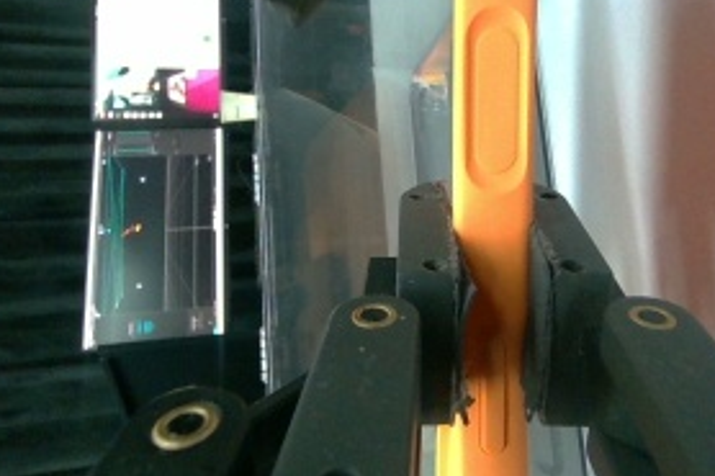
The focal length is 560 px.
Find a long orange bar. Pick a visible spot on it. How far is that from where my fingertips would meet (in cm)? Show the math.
Where the fingertips would meet: at (477, 230), depth ≈ 11.4 cm
Long orange bar: at (484, 446), depth ≈ 8.9 cm
Ahead = object depth − fingertip depth = 8.9 − 11.4 = -2.5 cm
Right of the fingertips ≈ -0.1 cm
Down from the fingertips ≈ 3.3 cm
Total distance = √(ahead² + right² + down²) = √((-2.5)² + (-0.1)² + 3.3²) = 4.1 cm
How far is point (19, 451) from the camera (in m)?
1.519
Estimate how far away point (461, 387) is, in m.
0.084
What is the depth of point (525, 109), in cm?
8.7
